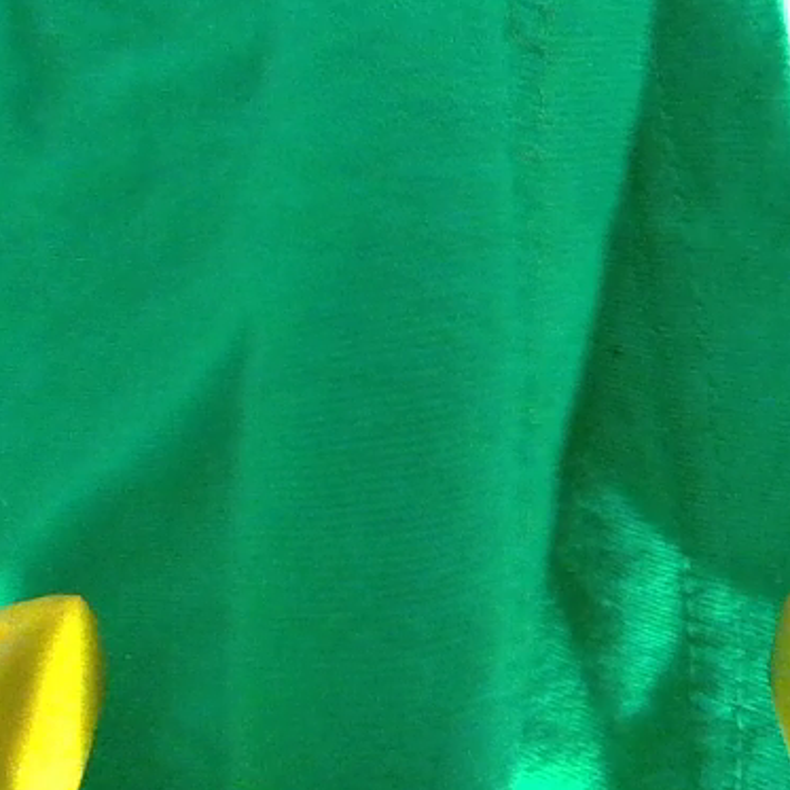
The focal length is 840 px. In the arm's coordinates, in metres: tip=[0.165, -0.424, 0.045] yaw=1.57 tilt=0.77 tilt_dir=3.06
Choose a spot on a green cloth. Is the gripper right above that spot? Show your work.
Green cloth: pixel (149, 286)
Going straight down, the gripper lands at: (421, 631)
Error right in the image ~ -0.039 m
Error up in the image ~ 0.048 m
Image right, in the arm's axes = (cos(yaw), sin(yaw)) = (cos(1.57), sin(1.57)) = (0.001, 1.000)
Image up, in the arm's axes = (-sin(yaw), cos(yaw)) = (-1.000, 0.001)
Move = error right * image right + error up * image up = -0.039 * (0.001, 1.000) + 0.048 * (-1.000, 0.001) = (-0.048, -0.039) m
New position = tip + move = (0.165, -0.424) + (-0.048, -0.039) = (0.117, -0.463) m
Distance to move = sqrt((-0.048)**2 + (-0.039)**2) = 0.062 m
Lined up (within 0.02 m)? 0.062 >= 0.02, so no
